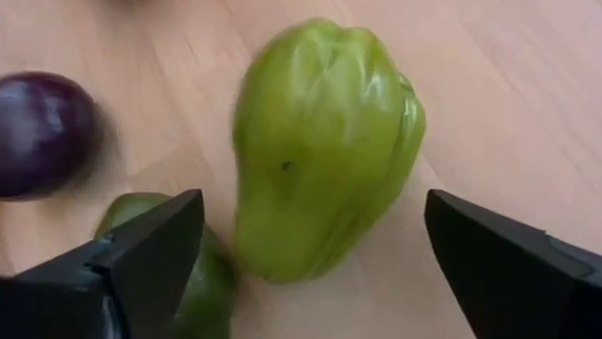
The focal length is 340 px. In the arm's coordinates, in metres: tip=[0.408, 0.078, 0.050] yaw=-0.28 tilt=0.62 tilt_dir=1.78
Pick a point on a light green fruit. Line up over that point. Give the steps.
Light green fruit: at (325, 150)
Going straight down, the gripper lands at: (326, 207)
Gap right in the image ≈ 0.002 m
Gap up in the image ≈ 0.019 m
Image right, in the arm's axes = (cos(yaw), sin(yaw)) = (cos(-0.28), sin(-0.28)) = (0.961, -0.276)
Image up, in the arm's axes = (-sin(yaw), cos(yaw)) = (0.276, 0.961)
Move = gap right · image right + gap up · image up = 0.002 · (0.961, -0.276) + 0.019 · (0.276, 0.961) = (0.007, 0.018) m
Goal = tip + move = (0.408, 0.078) + (0.007, 0.018) = (0.415, 0.096) m
Distance to move = √(0.007² + 0.018²) = 0.019 m
Lined up before the move (within 0.02 m)? 0.019 < 0.02, so yes
